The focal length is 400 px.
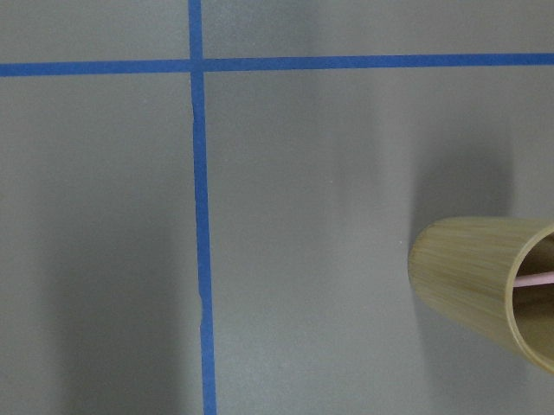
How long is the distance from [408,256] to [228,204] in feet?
0.504

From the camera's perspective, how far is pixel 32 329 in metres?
0.310

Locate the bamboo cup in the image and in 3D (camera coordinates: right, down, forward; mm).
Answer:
(485, 281), at (114, 42, 221)

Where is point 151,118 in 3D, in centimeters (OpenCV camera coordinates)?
(-10.0, -7.0, 31.7)

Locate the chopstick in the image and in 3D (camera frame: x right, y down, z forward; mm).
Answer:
(532, 279), at (154, 45, 242)

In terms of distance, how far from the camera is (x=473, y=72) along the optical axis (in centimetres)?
33.4

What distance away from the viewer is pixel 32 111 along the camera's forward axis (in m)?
0.311

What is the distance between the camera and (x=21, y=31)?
0.311 metres

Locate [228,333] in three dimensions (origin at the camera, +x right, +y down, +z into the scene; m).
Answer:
(-0.040, 0.102, 0.320)

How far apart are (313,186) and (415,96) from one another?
11.3cm

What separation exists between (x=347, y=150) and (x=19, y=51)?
27.0 cm

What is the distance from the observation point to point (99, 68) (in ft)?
1.032

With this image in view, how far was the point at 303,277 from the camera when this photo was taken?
324mm

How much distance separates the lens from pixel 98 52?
1.032 feet

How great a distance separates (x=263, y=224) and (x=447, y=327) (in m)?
0.175

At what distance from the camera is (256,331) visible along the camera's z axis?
322mm
